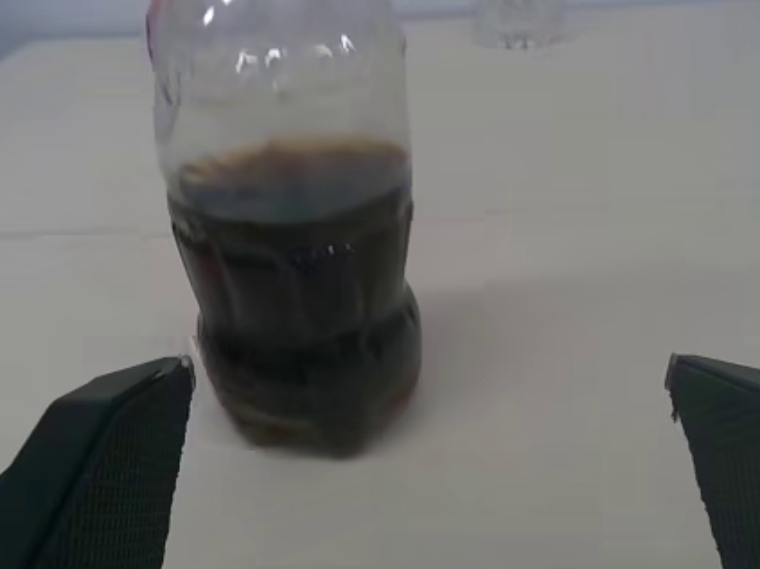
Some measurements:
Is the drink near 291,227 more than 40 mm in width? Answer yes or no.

yes

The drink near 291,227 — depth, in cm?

The drink near 291,227 sits about 16.7 cm away.

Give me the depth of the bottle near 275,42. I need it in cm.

Approximately 15.8 cm.

